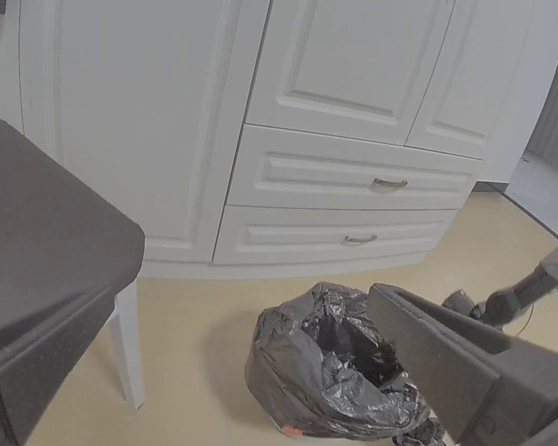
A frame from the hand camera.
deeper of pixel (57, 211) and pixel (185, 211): pixel (185, 211)
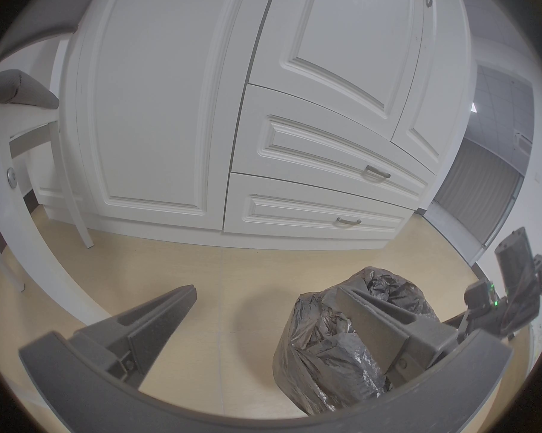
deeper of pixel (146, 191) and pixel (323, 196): pixel (323, 196)
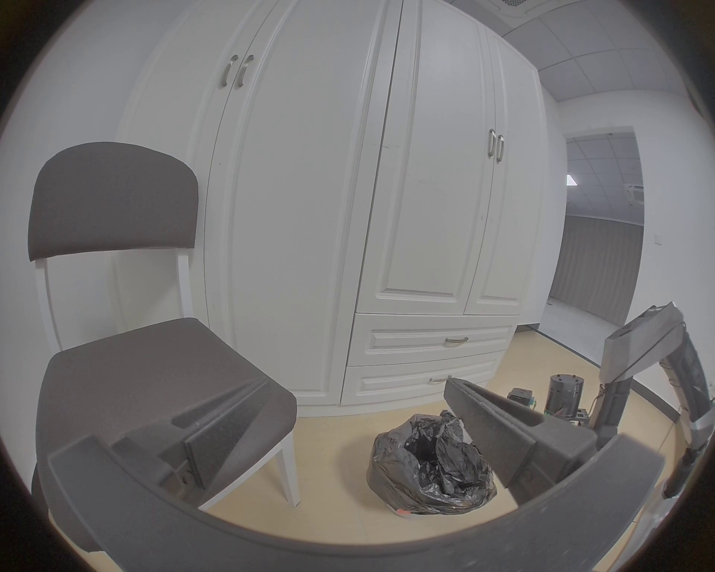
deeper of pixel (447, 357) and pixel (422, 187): pixel (447, 357)
